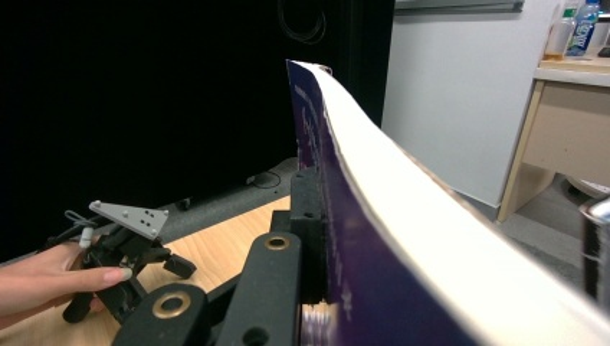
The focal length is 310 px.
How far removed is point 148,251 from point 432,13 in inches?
60.93

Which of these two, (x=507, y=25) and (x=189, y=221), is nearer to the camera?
(x=507, y=25)

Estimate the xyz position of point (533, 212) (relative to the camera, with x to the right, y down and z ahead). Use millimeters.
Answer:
(1129, 191, 1520)

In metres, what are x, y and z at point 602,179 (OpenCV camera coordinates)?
(1.092, 0.021, 1.133)

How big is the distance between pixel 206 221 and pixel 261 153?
448 mm

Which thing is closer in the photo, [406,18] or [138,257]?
[138,257]

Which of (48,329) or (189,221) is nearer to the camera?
(48,329)

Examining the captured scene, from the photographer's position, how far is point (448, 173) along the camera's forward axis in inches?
63.36

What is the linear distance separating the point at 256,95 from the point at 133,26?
58.6cm

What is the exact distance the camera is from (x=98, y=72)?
107.0cm

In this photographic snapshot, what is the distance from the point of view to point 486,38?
4.205 feet

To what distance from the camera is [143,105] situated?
1.209 metres

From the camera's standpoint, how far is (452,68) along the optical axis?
56.33 inches

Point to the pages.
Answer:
[389, 209]

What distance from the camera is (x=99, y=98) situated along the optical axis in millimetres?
1105

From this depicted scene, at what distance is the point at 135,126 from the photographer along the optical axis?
1.221 meters

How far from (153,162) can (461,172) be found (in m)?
1.445

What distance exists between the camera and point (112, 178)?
1246mm
